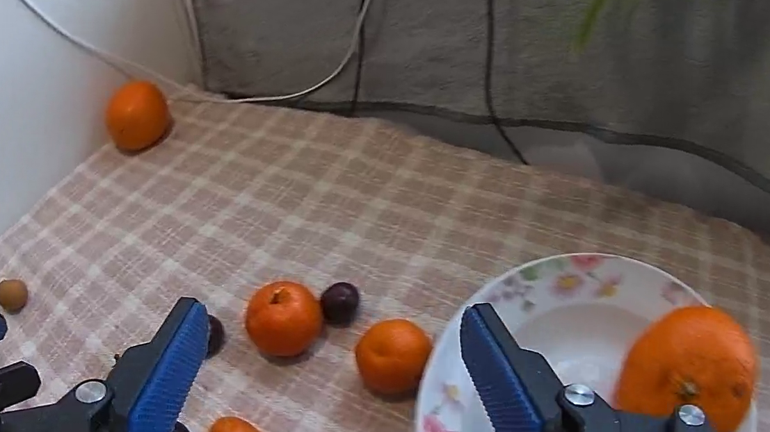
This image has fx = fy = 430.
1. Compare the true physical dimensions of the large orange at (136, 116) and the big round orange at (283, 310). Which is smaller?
the big round orange
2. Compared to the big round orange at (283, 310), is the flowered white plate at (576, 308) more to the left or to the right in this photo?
right
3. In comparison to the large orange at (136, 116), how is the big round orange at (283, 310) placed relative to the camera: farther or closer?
closer
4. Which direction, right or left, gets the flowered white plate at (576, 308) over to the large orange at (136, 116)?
left
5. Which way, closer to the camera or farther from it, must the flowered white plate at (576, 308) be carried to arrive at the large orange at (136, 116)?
farther
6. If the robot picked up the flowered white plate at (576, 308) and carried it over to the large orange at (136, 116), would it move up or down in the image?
up
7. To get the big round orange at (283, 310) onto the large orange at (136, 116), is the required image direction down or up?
up
